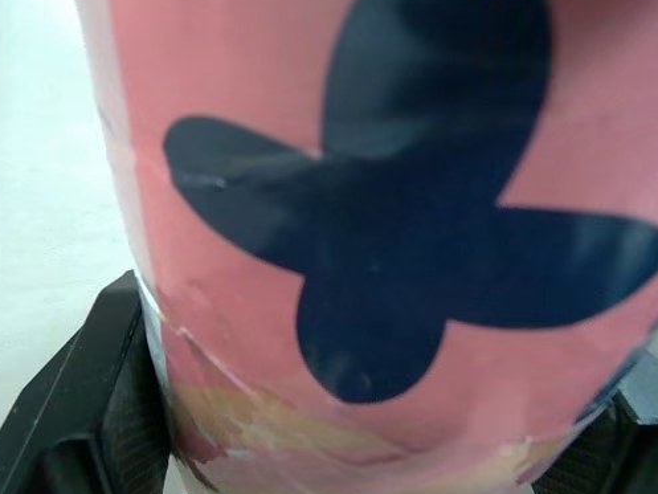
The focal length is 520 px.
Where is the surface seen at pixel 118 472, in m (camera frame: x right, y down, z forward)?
(-0.025, 0.027, 0.062)

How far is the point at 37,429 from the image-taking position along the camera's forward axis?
58mm

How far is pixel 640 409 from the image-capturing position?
64 mm

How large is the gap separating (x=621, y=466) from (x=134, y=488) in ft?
0.199

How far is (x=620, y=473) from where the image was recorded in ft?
0.219

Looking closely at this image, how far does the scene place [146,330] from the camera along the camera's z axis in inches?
2.66

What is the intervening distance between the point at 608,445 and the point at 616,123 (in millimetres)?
42

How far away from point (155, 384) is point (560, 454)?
0.055 meters

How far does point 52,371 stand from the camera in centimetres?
6.3

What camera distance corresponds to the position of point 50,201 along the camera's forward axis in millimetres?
126

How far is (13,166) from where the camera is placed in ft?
0.419

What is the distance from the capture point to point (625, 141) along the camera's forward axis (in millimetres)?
47

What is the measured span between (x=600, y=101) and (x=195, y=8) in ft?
0.117

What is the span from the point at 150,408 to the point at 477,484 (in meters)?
0.043

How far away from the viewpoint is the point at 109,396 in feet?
0.198

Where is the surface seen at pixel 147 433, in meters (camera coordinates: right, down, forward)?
(-0.024, 0.025, 0.069)

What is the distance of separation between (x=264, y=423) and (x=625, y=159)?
4.5 cm

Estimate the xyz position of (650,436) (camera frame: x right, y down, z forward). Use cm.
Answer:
(3.8, 2.2, 6.4)
